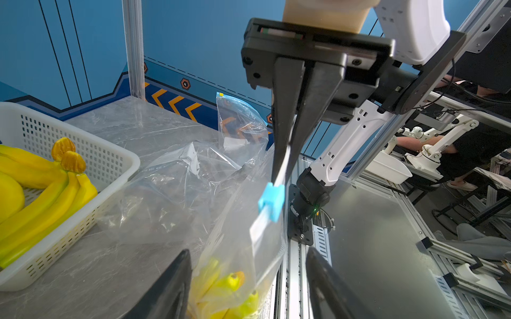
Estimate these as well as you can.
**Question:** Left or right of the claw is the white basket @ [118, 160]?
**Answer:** Left.

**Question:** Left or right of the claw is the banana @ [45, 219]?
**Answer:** Left.

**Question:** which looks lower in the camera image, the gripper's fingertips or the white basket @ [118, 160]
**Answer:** The gripper's fingertips.

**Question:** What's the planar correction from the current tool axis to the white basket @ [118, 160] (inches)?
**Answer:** Left by 11.5 in, then down by 3.8 in.

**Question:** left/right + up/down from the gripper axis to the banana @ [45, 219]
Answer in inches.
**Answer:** Left by 13.6 in, then down by 5.5 in.

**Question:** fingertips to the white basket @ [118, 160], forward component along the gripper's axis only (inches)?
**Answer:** Roughly 11.3 in.

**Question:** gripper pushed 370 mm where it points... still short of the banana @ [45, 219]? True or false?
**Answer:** False.

